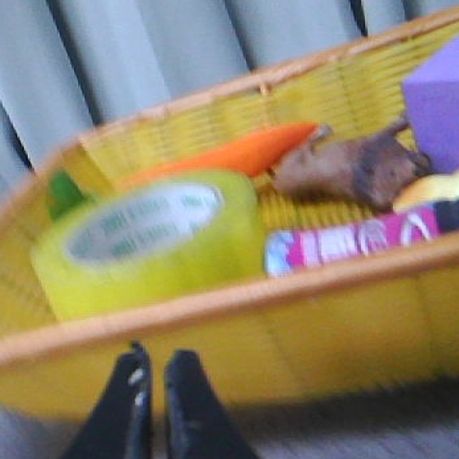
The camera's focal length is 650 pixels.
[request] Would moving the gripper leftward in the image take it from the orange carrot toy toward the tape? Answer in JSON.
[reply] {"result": "yes"}
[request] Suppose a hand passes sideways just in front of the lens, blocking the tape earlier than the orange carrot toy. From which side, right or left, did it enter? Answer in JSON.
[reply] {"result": "left"}
